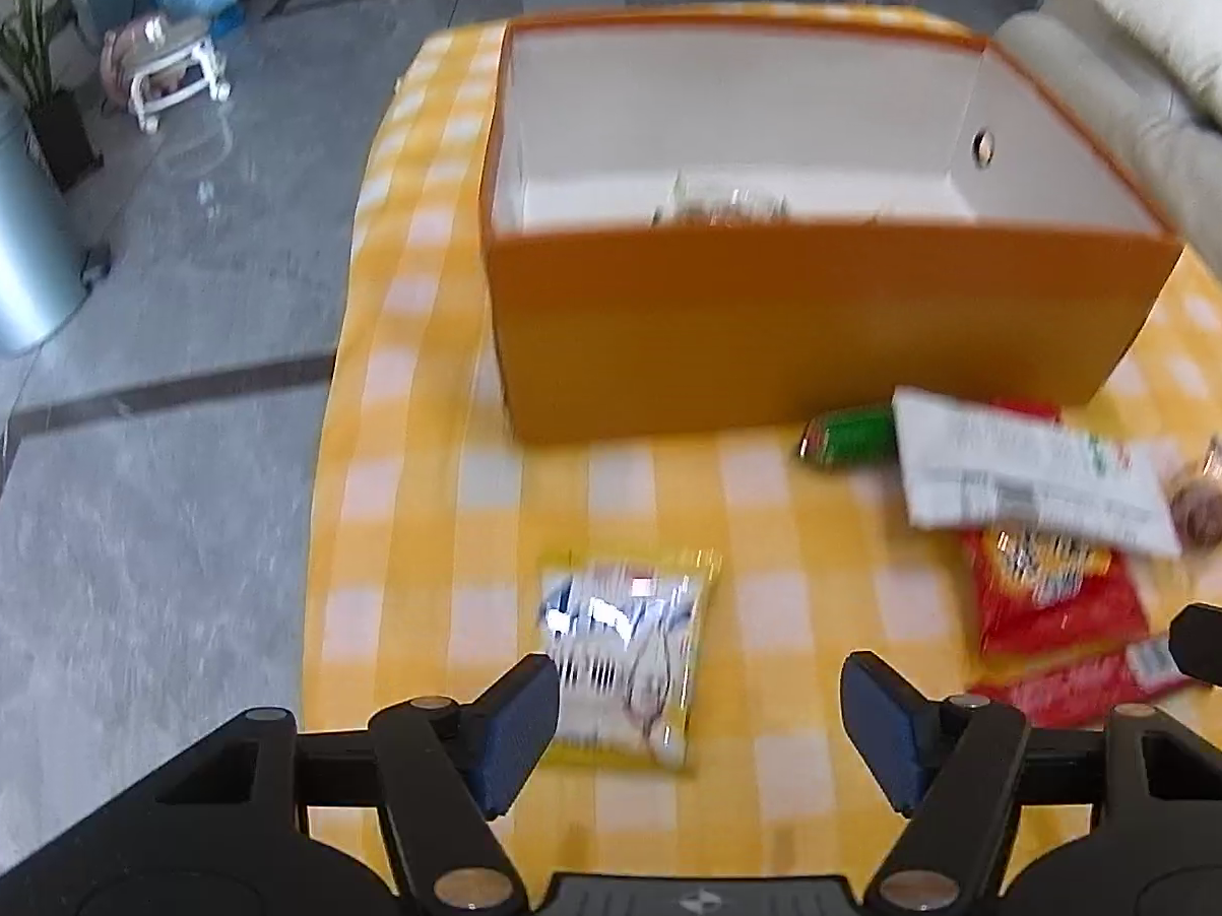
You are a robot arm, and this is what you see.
<question>What would you say the width of the yellow-white packet is? No need to be exact.</question>
<answer>around 5 cm</answer>
<question>How far away from the viewer does the yellow-white packet sit? No need to be exact.</question>
<answer>around 26 cm</answer>
<question>I need the actual distance from the orange cardboard box at (797, 329) to the yellow-checked counter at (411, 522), not the on-screen one. No need to be exact.</question>
<answer>around 17 cm</answer>
<question>What's the distance from my viewpoint to the orange cardboard box? No need to be exact.</question>
<answer>around 28 cm</answer>
